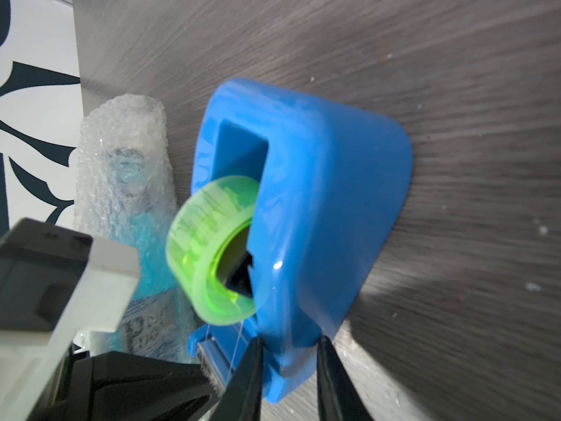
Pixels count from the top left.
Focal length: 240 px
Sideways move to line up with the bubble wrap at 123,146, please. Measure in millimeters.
left by 133 millimeters
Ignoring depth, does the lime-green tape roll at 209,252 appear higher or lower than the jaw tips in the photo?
higher
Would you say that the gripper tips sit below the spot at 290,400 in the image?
no
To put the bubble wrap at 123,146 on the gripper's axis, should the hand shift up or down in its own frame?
up
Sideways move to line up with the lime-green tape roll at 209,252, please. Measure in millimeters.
left by 26 millimeters
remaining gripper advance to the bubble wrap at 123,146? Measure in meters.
0.119 meters
